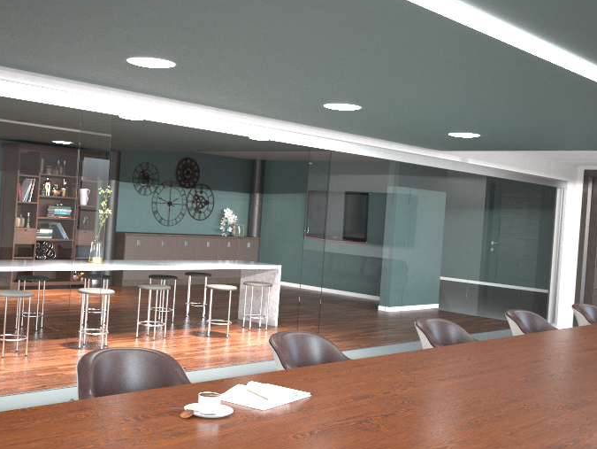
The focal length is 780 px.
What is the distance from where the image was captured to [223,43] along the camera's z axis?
3.42m

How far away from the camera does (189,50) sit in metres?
3.63

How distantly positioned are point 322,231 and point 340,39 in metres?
3.75

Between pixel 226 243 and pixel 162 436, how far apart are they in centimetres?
1148

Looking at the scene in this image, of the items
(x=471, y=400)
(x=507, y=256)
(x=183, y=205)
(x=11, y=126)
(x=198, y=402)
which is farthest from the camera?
(x=183, y=205)

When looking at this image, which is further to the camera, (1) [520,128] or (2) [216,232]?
(2) [216,232]

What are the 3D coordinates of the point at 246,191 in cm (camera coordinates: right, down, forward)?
(-96, -60, 1435)

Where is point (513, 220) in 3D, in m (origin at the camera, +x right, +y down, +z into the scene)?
(2.57, -0.04, 9.53)

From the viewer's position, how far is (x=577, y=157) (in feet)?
30.9

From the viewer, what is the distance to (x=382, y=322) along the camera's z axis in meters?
7.61

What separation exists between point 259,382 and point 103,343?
466cm

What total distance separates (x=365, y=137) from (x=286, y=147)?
186cm

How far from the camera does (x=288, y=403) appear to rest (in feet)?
8.26

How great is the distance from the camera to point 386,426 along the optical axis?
7.66 feet

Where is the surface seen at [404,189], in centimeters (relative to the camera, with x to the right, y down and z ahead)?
(104, -34, 776)

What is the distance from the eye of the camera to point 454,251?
854cm

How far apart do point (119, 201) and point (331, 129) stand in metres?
6.42

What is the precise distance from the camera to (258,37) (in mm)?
3258

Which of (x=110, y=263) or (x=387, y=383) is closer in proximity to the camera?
(x=387, y=383)

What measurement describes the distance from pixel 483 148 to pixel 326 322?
2202mm

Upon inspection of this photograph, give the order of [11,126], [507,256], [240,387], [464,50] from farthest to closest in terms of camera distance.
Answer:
[507,256], [11,126], [464,50], [240,387]

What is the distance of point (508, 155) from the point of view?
9145mm

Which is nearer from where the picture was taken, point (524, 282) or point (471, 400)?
point (471, 400)
